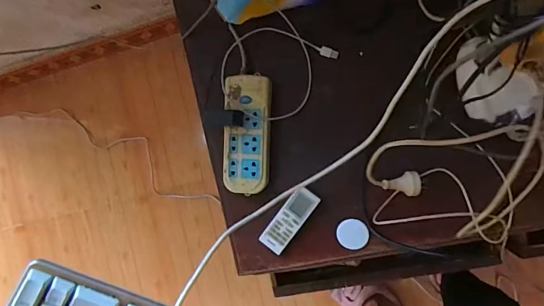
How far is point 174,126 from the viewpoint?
48.67 inches

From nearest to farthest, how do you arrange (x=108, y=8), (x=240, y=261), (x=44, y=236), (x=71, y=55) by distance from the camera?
(x=240, y=261) → (x=108, y=8) → (x=71, y=55) → (x=44, y=236)

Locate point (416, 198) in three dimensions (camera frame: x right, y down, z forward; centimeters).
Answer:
(22.4, 7.1, 57.9)

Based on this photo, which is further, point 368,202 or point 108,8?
point 108,8

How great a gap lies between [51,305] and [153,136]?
985mm

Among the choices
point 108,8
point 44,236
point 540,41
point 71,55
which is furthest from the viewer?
point 44,236

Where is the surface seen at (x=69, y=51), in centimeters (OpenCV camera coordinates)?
(-63.9, -32.1, 117.8)

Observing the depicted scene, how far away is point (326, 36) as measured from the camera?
2.031 feet

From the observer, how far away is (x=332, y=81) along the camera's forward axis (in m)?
0.625

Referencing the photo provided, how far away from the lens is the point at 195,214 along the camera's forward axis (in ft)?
4.048

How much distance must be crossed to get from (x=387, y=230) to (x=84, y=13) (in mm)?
921

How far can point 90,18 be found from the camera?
1021 mm

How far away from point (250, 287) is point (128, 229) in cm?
45.1

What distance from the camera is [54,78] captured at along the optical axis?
51.21 inches

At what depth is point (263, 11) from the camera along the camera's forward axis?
603mm

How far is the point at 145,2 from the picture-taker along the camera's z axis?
1.012 m

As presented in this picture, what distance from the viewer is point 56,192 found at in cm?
135.1

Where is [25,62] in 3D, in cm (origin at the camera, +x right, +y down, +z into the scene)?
(-78.7, -28.8, 118.9)

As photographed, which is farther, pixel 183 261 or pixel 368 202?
pixel 183 261

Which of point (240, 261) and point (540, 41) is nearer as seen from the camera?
point (540, 41)

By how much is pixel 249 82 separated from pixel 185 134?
0.671 meters

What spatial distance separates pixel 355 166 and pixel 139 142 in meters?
0.850

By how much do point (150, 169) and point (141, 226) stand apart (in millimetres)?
190
